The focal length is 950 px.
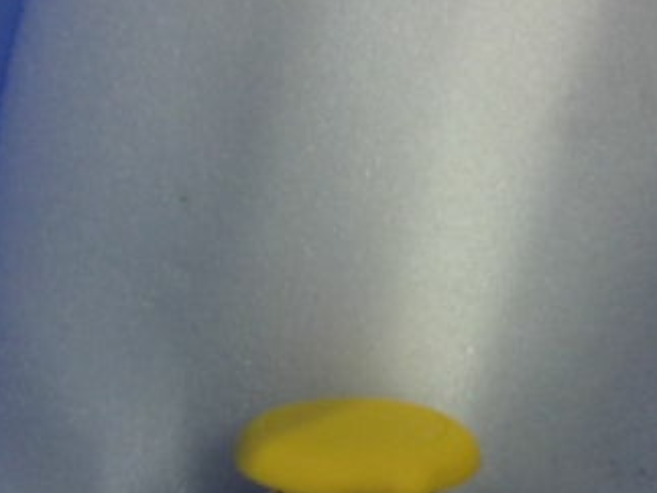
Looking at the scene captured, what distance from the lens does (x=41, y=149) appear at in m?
0.164

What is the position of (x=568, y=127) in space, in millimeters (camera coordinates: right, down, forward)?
(42, -21, 170)

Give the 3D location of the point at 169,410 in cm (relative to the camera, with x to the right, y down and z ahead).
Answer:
(-2.9, 3.0, 16.8)

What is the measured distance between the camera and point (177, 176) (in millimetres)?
166

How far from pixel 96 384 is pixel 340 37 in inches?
2.95

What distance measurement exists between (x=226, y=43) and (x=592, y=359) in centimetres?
8.6

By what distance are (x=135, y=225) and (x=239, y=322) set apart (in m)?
0.025

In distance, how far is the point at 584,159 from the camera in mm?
171

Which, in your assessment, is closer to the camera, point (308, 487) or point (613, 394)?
point (308, 487)

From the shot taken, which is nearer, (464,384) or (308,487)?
(308,487)

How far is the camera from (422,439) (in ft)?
0.512

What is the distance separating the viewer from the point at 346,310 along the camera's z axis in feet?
0.557

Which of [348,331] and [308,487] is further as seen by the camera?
[348,331]

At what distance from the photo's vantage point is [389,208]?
16.9 cm

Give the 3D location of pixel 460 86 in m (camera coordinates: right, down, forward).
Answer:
(0.023, -0.028, 0.169)

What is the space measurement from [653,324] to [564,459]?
0.029 metres

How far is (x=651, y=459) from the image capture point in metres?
0.174

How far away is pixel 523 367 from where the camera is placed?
0.172 meters

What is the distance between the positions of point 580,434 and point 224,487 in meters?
0.066

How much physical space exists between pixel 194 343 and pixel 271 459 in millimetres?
31

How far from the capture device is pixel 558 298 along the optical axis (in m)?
0.172
